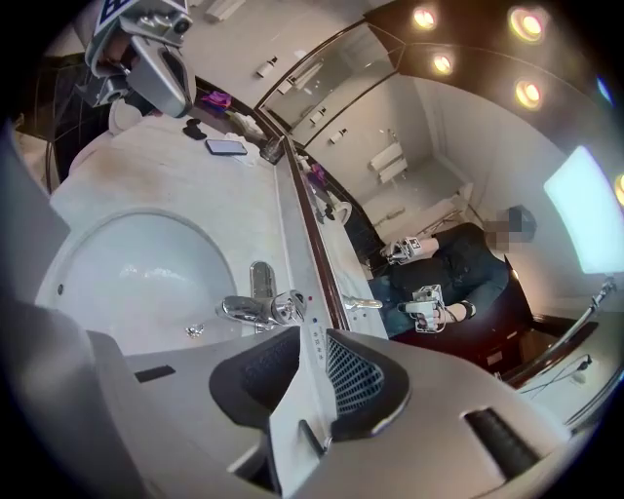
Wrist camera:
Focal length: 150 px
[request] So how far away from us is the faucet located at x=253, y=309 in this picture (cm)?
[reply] 20.6
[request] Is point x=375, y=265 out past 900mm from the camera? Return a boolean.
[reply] True
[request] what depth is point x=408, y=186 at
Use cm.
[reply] 152.2
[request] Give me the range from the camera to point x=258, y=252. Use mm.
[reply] 371
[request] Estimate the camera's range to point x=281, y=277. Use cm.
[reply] 38.3
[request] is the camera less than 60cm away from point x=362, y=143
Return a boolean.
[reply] False
